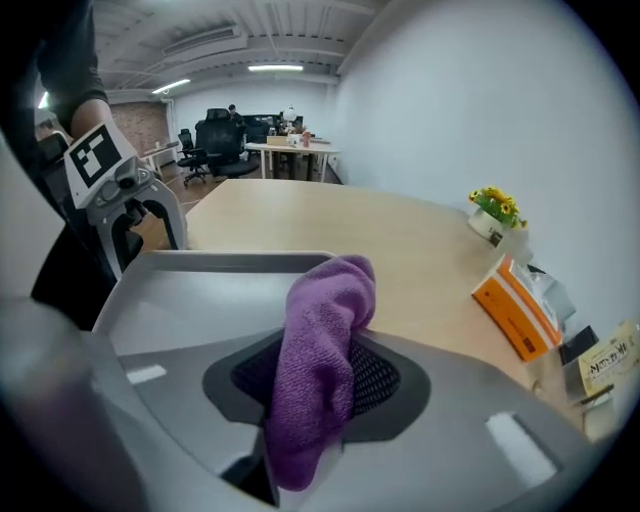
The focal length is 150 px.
Find the real distance, not the image one, between the spot at 210,270 and the spot at 220,216. I need it in cm. Just the number. -> 15.8
Depth of the spot at 419,310 from the viewer in cm? Just the number. -> 16.7
Depth to the spot at 360,245, please. I need it in cm. Just the number. -> 24.5
Give me the depth of the spot at 220,216. I need it in cm. Just the number. -> 26.2
